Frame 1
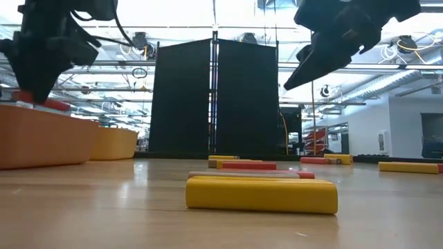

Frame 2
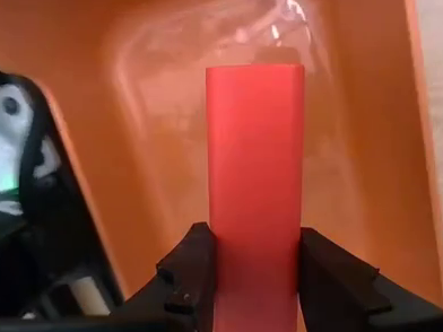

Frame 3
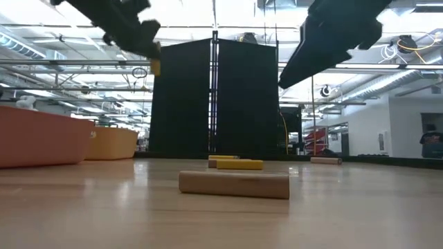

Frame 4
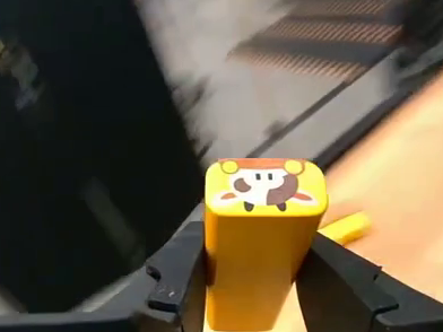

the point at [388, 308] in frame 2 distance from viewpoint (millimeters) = 61
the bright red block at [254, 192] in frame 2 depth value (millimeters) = 90
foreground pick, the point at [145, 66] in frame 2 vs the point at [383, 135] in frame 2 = point at [383, 135] in frame 2
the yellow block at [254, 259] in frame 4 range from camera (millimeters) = 87
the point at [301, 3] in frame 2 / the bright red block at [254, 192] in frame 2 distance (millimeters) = 129
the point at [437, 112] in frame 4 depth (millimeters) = 537
